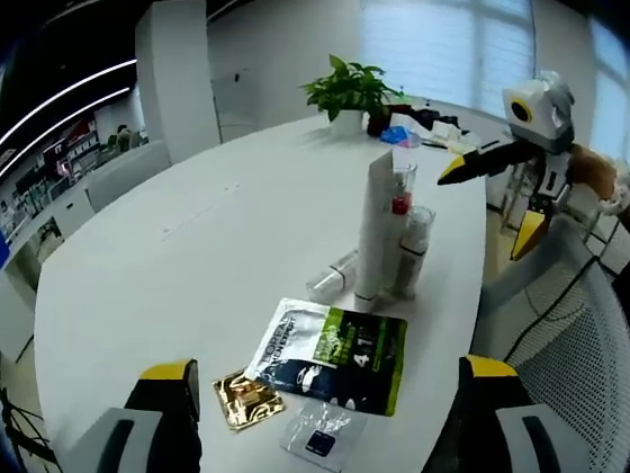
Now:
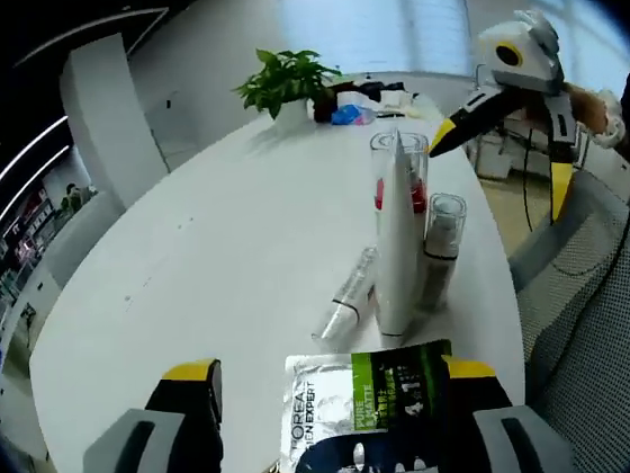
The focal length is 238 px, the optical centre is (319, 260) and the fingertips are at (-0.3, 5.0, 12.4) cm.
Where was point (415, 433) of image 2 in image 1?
[356, 377]
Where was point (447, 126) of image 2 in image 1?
[457, 162]
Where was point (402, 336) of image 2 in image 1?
[369, 303]
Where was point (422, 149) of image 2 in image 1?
[411, 170]
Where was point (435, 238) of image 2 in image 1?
[410, 236]
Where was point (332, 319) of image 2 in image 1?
[326, 279]
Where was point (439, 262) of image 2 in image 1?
[410, 255]
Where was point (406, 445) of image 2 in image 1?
[347, 384]
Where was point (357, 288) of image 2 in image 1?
[350, 264]
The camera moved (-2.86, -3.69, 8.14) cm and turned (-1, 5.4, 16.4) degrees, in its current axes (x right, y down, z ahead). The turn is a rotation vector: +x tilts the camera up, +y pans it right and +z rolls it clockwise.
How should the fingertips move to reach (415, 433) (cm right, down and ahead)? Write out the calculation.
In image 1: (356, 377)
Lens distortion: too large to triangulate
Depth: about 14.3 cm
Right of the camera: about 7.7 cm
Down from the camera: about 13.9 cm
From the fingertips = (right, down, depth) - fingertips = (7.7, 13.9, 14.3) - (-0.3, 5.0, 12.4) = (8.0, 8.9, 1.9) cm
Would closing now pinch that exact spot? no
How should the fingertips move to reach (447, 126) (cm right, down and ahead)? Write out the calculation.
In image 1: (457, 162)
Lens distortion: too large to triangulate
Depth: about 19.7 cm
Right of the camera: about 13.5 cm
Down from the camera: about -14.1 cm
From the fingertips = (right, down, depth) - fingertips = (13.5, -14.1, 19.7) - (-0.3, 5.0, 12.4) = (13.8, -19.1, 7.3) cm
Would closing now pinch that exact spot? no
